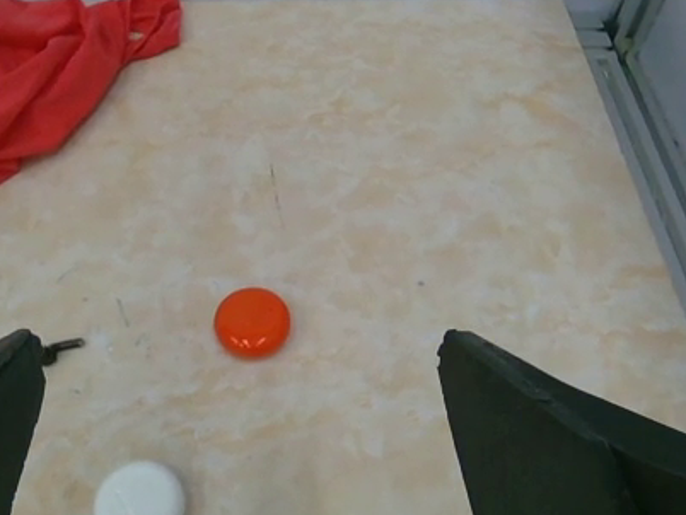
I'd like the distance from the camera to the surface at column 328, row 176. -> 52.3 cm
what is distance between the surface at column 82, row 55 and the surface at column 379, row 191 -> 26.9 cm
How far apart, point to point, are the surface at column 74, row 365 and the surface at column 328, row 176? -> 23.5 cm
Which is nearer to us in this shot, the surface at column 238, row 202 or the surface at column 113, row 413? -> the surface at column 113, row 413
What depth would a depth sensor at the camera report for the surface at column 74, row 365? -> 41.4 cm
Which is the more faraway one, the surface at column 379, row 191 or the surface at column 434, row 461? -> the surface at column 379, row 191
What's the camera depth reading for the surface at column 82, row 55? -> 53.0 cm
